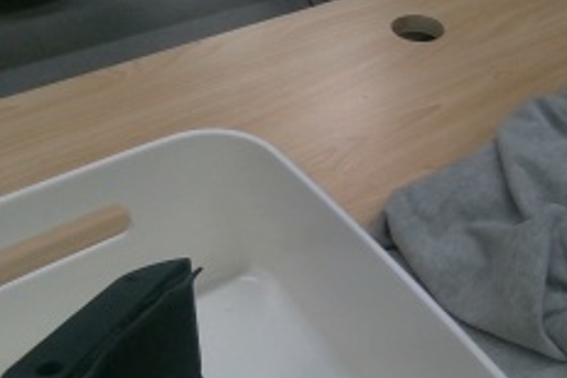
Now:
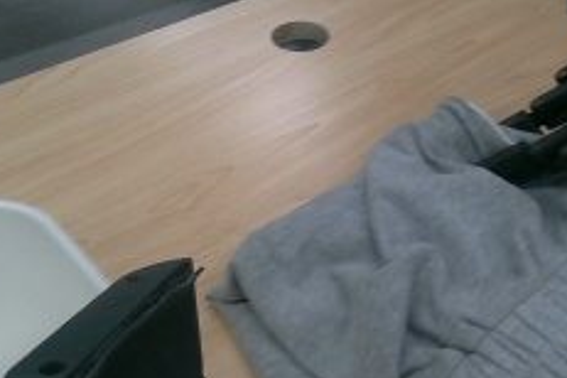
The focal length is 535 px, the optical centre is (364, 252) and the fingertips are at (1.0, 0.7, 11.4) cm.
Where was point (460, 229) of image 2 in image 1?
out of view
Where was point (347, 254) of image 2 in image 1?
[483, 212]
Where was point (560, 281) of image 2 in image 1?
out of view
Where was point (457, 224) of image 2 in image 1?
out of view
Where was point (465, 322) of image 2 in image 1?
out of view
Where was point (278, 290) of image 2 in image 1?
[422, 240]
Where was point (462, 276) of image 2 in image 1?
out of view
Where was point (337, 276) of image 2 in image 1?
[475, 231]
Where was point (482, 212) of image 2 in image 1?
out of view
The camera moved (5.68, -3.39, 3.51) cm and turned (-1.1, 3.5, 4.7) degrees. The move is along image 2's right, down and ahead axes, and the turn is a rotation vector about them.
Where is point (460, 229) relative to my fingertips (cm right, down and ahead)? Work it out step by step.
Match in image 1: out of view, so can't triangulate
Depth ≈ 27.6 cm
Right of the camera = (x − centre x) × depth ÷ focal length = (460 − 364) × 27.6 ÷ 535 = 5.0 cm
Down from the camera = (y − centre y) × depth ÷ focal length = (229 − 252) × 27.6 ÷ 535 = -1.2 cm
From the fingertips = (right, down, depth) − fingertips = (5.0, -1.2, 27.6) − (1.0, 0.7, 11.4) = (4.0, -1.9, 16.2) cm
Between the fingers? no
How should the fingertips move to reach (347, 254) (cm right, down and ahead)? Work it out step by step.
Match in image 1: (483, 212)
Lens distortion: small
Corrected for the turn = (483, 212) rotated by (1.1, -3.5, -4.7) degrees = (445, 194)
Shift in x = 445 − 347 = 98 px
Pixels from centre = 445 − 364 = 81 px
Depth = (focal length × move right − pixels from centre × move ahead) ÷ shift = (535 × 5.68 − 81 × 3.51) ÷ 98 = (3038.8 − 284.31) ÷ 98 = 2754.49 ÷ 98 = 28.1 cm
Right of the camera = (x − centre x) × depth ÷ focal length = (347 − 364) × 28.1 ÷ 535 = -0.9 cm
Down from the camera = (y − centre y) × depth ÷ focal length = (254 − 252) × 28.1 ÷ 535 = 0.1 cm
From the fingertips = (right, down, depth) − fingertips = (-0.9, 0.1, 28.1) − (1.0, 0.7, 11.4) = (-1.9, -0.6, 16.7) cm
Between the fingers? no
